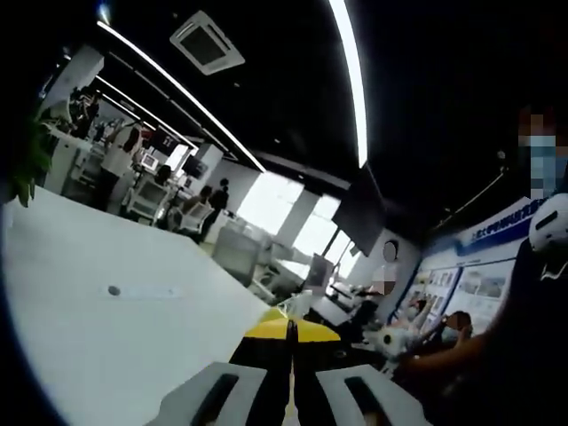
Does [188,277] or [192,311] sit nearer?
[192,311]

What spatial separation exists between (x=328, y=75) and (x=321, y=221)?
373.1 cm

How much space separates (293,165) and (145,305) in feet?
14.70

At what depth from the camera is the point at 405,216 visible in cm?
374.7

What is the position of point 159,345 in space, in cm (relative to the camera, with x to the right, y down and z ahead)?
(-29.9, 25.3, 28.0)

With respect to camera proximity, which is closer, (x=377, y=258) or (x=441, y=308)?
(x=441, y=308)

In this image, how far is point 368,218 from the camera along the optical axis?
3.427ft

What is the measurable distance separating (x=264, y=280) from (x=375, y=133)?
2.58m

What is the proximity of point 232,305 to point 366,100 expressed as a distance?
1981mm

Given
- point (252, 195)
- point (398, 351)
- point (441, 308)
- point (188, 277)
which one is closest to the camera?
point (398, 351)

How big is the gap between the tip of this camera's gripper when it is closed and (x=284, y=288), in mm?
2232

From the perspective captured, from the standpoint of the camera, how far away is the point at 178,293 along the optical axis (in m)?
0.53

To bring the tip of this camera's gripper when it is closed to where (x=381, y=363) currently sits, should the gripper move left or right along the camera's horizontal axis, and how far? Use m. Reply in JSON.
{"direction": "right", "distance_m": 0.195}

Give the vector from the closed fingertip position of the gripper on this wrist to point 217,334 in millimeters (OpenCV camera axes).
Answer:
(-220, 249, 338)

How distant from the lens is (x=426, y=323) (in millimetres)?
1902

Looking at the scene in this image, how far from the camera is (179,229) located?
2.62 metres

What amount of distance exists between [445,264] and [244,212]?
5.32 meters

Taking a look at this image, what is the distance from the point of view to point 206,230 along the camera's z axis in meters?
3.43

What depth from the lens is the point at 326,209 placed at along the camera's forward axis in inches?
199.47

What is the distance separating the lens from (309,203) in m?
5.22

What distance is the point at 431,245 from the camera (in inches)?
136.16

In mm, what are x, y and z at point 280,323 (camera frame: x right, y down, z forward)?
(-8, 52, 99)

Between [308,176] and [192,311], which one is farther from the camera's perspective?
[308,176]

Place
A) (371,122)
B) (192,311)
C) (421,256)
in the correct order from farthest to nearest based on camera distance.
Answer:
(421,256) → (371,122) → (192,311)

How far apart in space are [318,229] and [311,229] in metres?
0.19

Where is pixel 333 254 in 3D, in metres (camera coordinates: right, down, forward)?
(0.999, 0.550, 4.635)

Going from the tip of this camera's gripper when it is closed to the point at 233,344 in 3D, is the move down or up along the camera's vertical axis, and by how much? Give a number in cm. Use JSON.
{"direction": "down", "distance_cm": 27.7}
